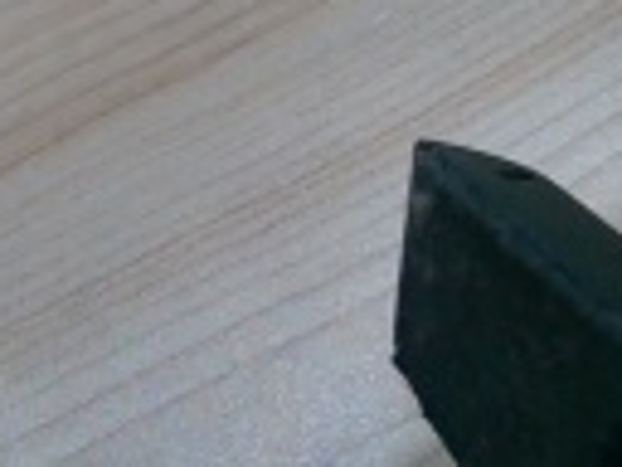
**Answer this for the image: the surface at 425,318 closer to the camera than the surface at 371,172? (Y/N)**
Y

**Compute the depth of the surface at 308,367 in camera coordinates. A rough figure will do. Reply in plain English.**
I'd say 0.16 m.

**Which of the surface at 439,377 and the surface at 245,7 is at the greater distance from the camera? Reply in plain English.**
The surface at 245,7, by depth.

